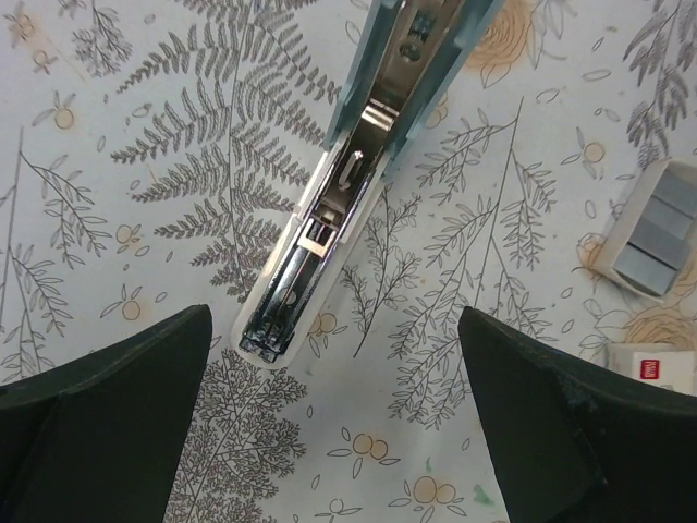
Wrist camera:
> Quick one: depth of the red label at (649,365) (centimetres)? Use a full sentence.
In this image, the depth of the red label at (649,365) is roughly 17.9 cm.
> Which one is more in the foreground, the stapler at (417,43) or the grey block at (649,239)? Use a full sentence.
Comparing the stapler at (417,43) with the grey block at (649,239), the nearer to the camera is the stapler.
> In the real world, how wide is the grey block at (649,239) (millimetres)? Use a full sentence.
The real-world width of the grey block at (649,239) is close to 13 mm.
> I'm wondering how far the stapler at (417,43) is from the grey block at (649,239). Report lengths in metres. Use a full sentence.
Taking depth into account, the grey block at (649,239) and the stapler at (417,43) are 0.141 m apart.
